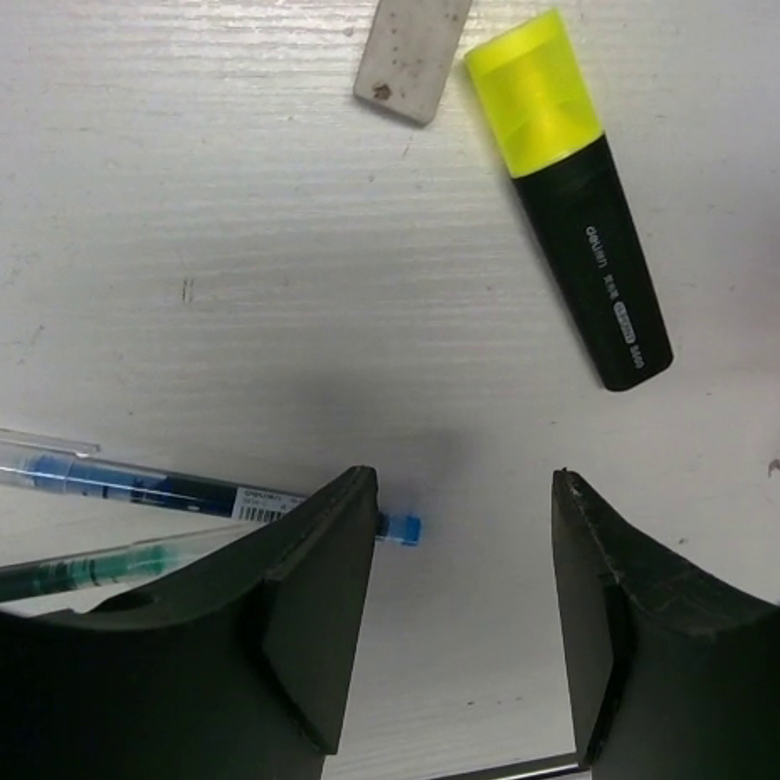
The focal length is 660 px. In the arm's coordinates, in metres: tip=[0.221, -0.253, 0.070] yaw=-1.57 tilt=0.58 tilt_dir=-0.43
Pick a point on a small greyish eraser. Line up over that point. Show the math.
Small greyish eraser: pixel (414, 59)
Going straight down, the gripper lands at: (419, 399)
Error right in the image ≈ 0.000 m
Error up in the image ≈ 0.091 m
Image right, in the arm's axes = (cos(yaw), sin(yaw)) = (cos(-1.57), sin(-1.57)) = (0.001, -1.000)
Image up, in the arm's axes = (-sin(yaw), cos(yaw)) = (1.000, 0.001)
Move = error right · image right + error up · image up = 0.000 · (0.001, -1.000) + 0.091 · (1.000, 0.001) = (0.091, 0.000) m
Goal = tip + move = (0.221, -0.253) + (0.091, 0.000) = (0.312, -0.253) m
Distance to move = √(0.091² + 0.000²) = 0.091 m
Lined up before moving (within 0.02 m)? 0.091 ≥ 0.02, so no
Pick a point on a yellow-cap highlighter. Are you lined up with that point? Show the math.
Yellow-cap highlighter: pixel (574, 202)
Going straight down, the gripper lands at: (419, 399)
Error right in the image ≈ 0.041 m
Error up in the image ≈ 0.058 m
Image right, in the arm's axes = (cos(yaw), sin(yaw)) = (cos(-1.57), sin(-1.57)) = (0.001, -1.000)
Image up, in the arm's axes = (-sin(yaw), cos(yaw)) = (1.000, 0.001)
Move = error right · image right + error up · image up = 0.041 · (0.001, -1.000) + 0.058 · (1.000, 0.001) = (0.058, -0.041) m
Goal = tip + move = (0.221, -0.253) + (0.058, -0.041) = (0.279, -0.294) m
Distance to move = √(0.058² + (-0.041)²) = 0.071 m
Lined up (within 0.02 m)? 0.071 ≥ 0.02, so no
